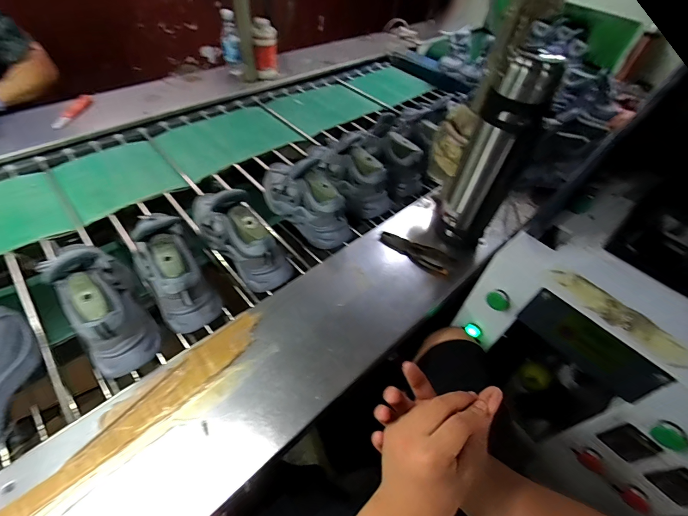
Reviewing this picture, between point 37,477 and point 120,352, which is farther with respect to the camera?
point 120,352

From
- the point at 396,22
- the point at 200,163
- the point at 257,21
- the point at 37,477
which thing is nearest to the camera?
the point at 37,477

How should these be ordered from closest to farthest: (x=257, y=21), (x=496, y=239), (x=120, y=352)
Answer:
1. (x=120, y=352)
2. (x=496, y=239)
3. (x=257, y=21)

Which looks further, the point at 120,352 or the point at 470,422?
the point at 120,352

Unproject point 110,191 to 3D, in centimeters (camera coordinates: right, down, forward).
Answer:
(-61.2, -17.4, 87.0)

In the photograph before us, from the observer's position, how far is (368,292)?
70.8 centimetres

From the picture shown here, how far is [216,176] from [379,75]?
1043 millimetres

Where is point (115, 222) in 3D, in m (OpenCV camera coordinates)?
(-0.558, -0.088, 0.813)

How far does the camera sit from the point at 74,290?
1.691ft

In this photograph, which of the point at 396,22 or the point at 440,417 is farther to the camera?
the point at 396,22

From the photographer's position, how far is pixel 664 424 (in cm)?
51.6

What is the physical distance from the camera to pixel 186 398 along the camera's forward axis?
0.529m

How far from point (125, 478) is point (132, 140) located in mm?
966

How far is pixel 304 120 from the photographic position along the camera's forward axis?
121.4cm

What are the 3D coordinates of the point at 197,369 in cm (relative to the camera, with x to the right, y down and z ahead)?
(-24.4, 18.6, 55.4)

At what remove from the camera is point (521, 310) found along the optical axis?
0.609m

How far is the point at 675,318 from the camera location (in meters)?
0.577

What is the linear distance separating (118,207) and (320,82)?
1009 mm

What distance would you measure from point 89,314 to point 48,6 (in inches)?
90.14

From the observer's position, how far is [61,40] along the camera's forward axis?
191.8 cm

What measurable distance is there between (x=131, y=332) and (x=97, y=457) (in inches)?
7.11

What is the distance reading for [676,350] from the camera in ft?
1.666

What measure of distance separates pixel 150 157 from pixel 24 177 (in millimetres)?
312
